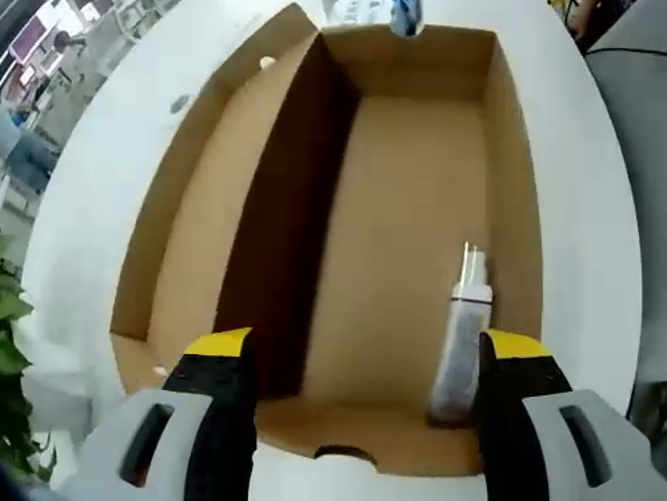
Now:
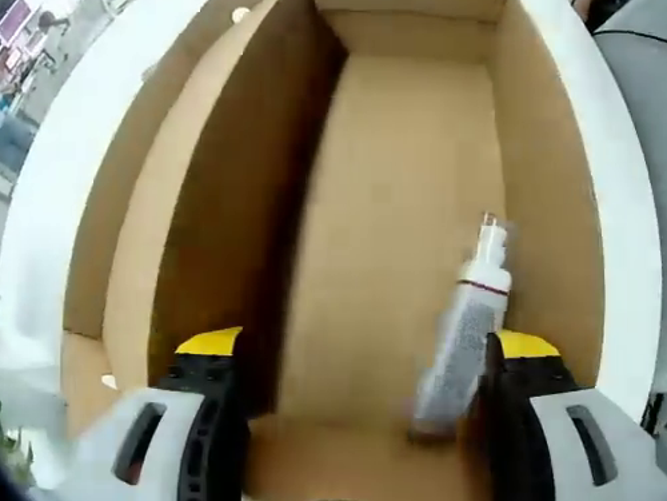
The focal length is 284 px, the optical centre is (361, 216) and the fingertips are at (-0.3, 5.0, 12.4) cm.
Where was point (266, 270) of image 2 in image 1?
[298, 278]
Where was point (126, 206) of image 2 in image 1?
[170, 226]
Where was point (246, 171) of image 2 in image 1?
[286, 203]
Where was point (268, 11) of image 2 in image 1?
[296, 69]
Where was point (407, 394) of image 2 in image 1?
[416, 379]
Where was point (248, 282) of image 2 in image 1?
[286, 287]
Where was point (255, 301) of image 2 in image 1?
[290, 303]
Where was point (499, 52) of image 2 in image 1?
[488, 94]
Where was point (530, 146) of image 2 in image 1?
[508, 179]
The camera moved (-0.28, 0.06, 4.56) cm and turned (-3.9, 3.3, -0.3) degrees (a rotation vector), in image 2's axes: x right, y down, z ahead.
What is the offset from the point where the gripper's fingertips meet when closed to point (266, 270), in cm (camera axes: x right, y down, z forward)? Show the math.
Match in image 1: (298, 278)
Lens distortion: too large to triangulate
Estimated depth: about 15.8 cm
Right of the camera: about -5.6 cm
Down from the camera: about 3.2 cm
From the fingertips = (right, down, depth) - fingertips = (-5.6, 3.2, 15.8) - (-0.3, 5.0, 12.4) = (-5.3, -1.8, 3.4) cm
Would the fingertips close on that exact spot? no
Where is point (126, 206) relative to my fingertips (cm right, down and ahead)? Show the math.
Match in image 1: (170, 226)
Lens distortion: too large to triangulate
Estimated depth: about 17.3 cm
Right of the camera: about -19.3 cm
Down from the camera: about -0.8 cm
From the fingertips = (right, down, depth) - fingertips = (-19.3, -0.8, 17.3) - (-0.3, 5.0, 12.4) = (-19.0, -5.8, 4.9) cm
Would the fingertips close on that exact spot? no
